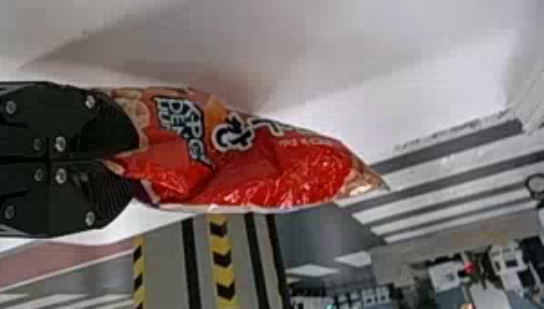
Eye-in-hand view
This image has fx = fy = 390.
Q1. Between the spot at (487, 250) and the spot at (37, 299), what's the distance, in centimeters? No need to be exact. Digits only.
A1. 848

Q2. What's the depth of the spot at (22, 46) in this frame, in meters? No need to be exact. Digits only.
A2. 0.26

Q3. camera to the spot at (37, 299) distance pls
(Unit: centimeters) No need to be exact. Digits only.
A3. 552

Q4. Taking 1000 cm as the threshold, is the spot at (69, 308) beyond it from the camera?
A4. no

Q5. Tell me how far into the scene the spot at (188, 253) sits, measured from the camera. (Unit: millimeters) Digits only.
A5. 1606

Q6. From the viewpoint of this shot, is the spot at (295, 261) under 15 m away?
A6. yes

